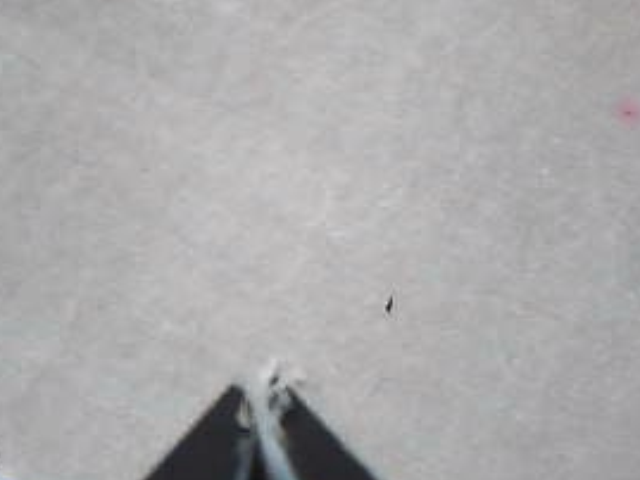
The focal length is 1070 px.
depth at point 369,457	39.6 cm.
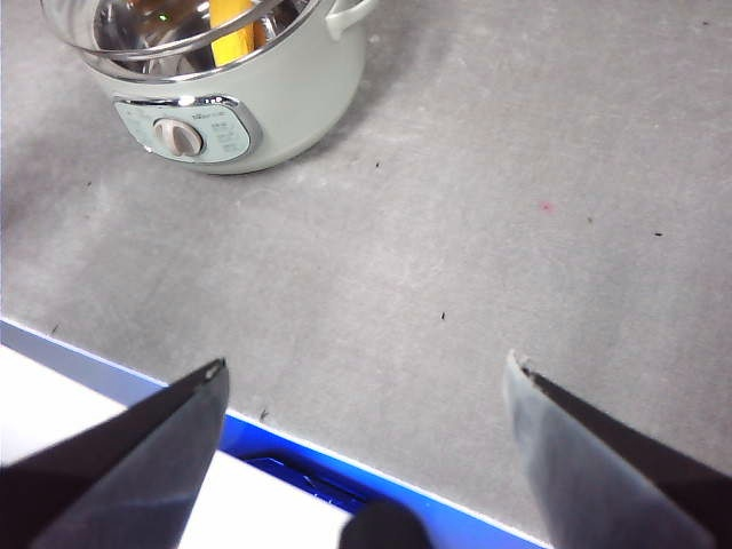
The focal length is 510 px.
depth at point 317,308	43.5 cm.
